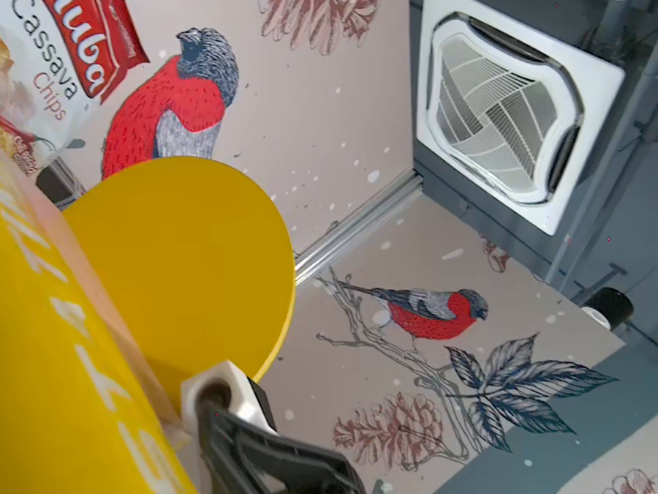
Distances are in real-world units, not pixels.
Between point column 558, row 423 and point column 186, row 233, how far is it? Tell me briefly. Best guess: 64.9cm.
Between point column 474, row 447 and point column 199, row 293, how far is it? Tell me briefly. Best guess: 58.7cm.
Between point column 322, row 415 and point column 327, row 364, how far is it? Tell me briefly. Best guess: 8.5cm.
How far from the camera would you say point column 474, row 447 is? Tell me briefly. Around 76.7cm.
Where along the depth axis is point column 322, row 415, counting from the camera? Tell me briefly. It's roughly 81.5cm from the lens.
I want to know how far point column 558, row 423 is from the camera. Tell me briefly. About 77.4cm from the camera.
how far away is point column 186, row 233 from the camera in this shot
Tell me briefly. About 34.7cm.
